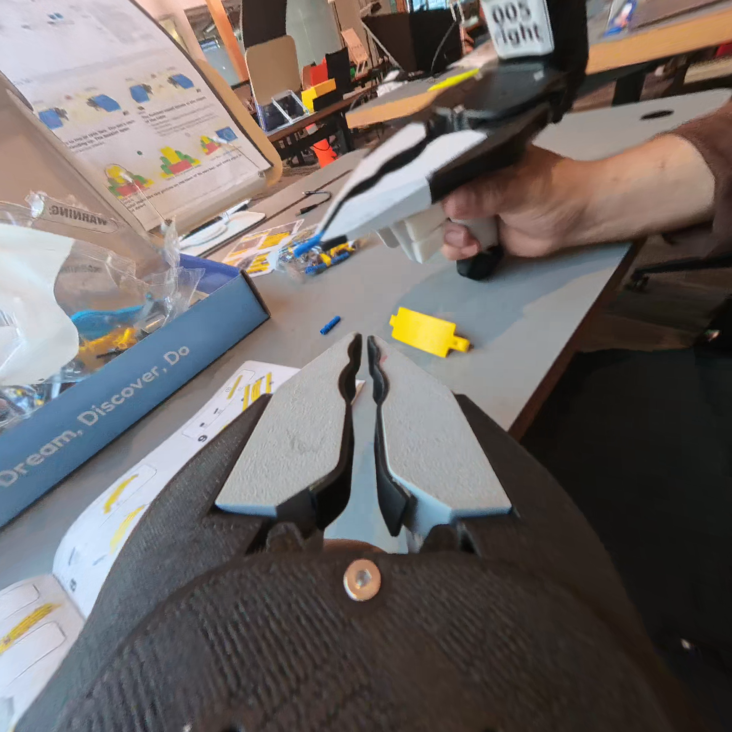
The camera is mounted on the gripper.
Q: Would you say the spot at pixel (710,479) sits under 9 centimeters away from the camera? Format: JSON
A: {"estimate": false}
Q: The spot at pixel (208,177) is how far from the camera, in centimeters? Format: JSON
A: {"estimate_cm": 52.3}
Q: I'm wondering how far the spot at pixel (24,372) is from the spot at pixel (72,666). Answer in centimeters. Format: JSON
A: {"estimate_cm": 24.4}
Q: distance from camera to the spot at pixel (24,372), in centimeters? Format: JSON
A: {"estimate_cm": 20.2}
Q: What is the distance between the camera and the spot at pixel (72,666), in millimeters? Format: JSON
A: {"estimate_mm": 44}
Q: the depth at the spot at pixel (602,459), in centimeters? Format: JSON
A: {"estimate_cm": 23.5}
